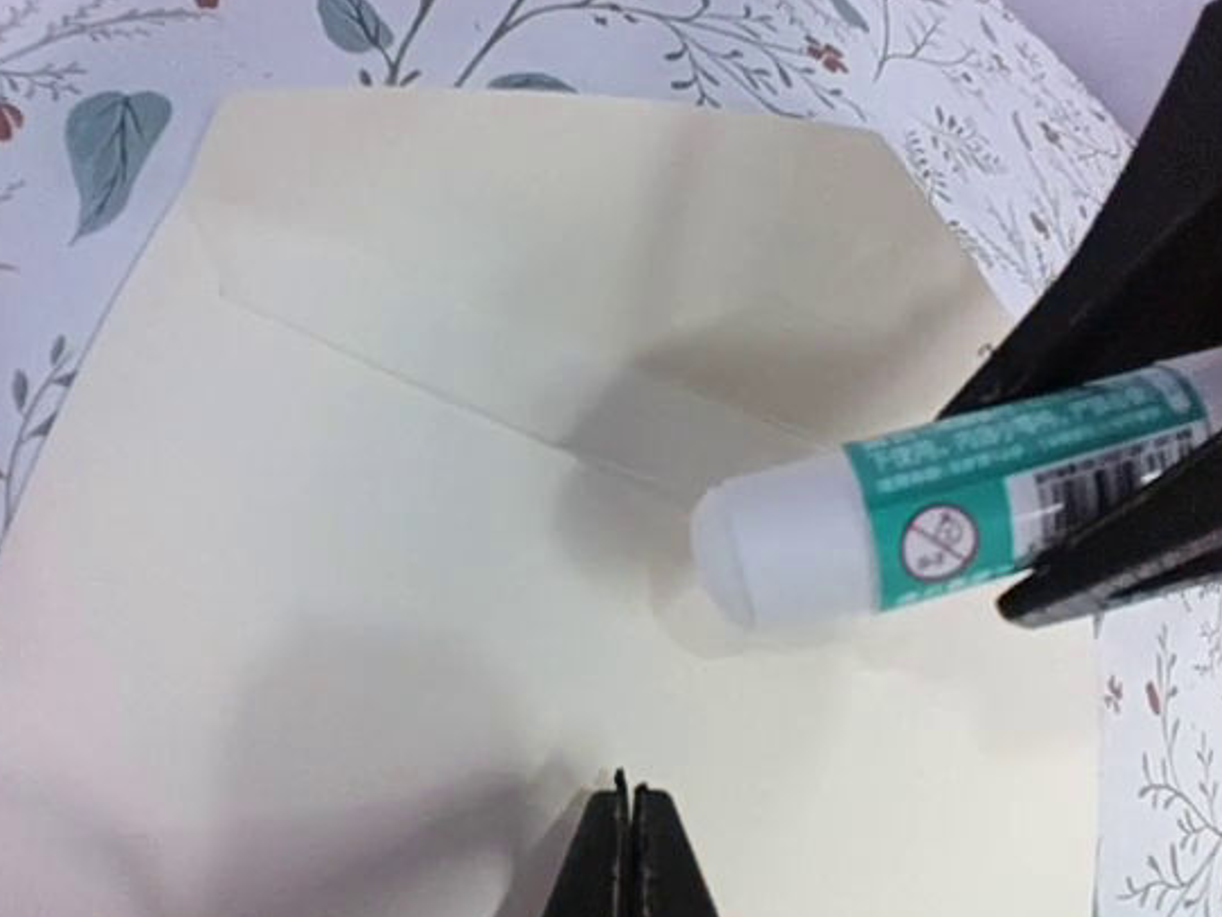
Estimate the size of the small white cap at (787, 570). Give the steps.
Real size ~ 1.9 cm
Edge pixels: (766, 472), (799, 625)
Size in pixels = sqrt((799 - 766)**2 + (625 - 472)**2) = 157 px
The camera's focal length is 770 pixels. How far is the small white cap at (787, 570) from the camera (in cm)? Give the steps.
Distance = focal length * real size / size in pixels = 770 * 1.9 / 157 = 9.3 cm
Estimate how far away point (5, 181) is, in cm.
9.3
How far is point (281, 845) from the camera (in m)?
0.081
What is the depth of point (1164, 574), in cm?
8.6
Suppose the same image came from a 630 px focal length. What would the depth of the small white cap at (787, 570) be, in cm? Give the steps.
Distance = focal length * real size / size in pixels = 630 * 1.9 / 157 = 7.6 cm
